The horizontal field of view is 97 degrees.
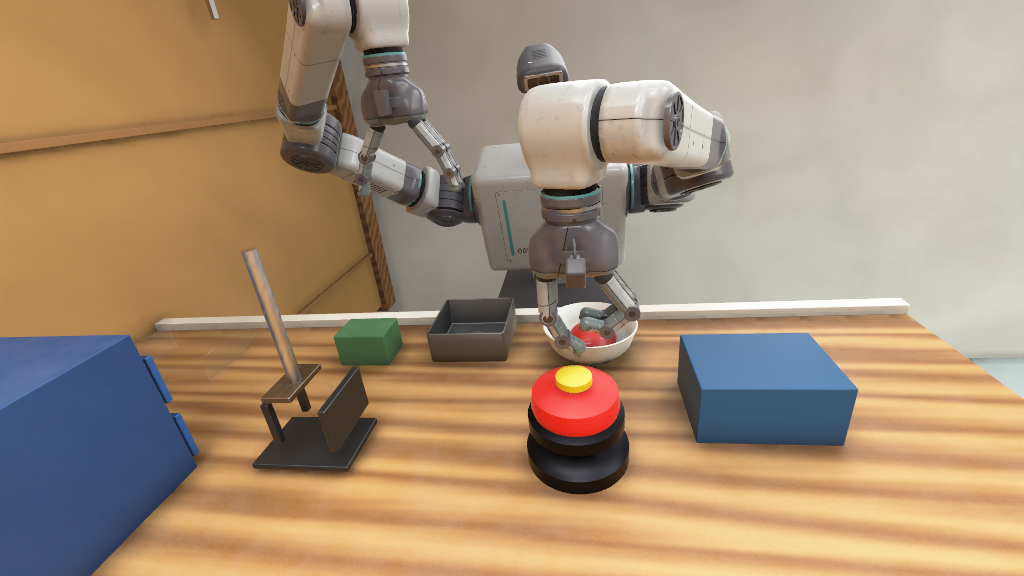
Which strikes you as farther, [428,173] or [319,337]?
[428,173]

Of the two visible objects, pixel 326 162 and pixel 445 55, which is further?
pixel 445 55

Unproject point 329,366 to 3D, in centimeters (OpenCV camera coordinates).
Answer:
(-31.6, 13.6, 78.2)

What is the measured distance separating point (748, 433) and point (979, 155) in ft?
6.481

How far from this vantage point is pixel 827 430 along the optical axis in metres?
0.507

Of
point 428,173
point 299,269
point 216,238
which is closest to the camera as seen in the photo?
point 428,173

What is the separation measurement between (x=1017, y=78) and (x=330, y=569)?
96.30 inches

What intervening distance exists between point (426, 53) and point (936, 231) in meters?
2.153

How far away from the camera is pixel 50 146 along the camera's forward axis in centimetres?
79.1

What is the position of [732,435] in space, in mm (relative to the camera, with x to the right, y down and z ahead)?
(257, 172, 528)

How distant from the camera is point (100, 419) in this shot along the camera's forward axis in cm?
47.4

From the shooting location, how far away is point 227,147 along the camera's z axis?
47.45 inches

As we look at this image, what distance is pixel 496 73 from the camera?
5.846 feet

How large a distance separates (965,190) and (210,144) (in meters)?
2.572

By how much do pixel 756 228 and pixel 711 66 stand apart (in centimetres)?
67.7

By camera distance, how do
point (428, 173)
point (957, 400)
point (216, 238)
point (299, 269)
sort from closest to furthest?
1. point (957, 400)
2. point (428, 173)
3. point (216, 238)
4. point (299, 269)

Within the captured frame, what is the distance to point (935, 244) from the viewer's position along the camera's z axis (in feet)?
5.998

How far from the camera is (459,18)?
1.719 metres

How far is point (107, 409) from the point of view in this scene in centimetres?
48.1

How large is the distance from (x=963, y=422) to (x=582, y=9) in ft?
5.412

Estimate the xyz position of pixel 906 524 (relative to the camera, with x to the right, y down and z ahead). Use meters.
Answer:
(0.370, 0.222, 0.424)

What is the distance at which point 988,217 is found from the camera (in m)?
1.760
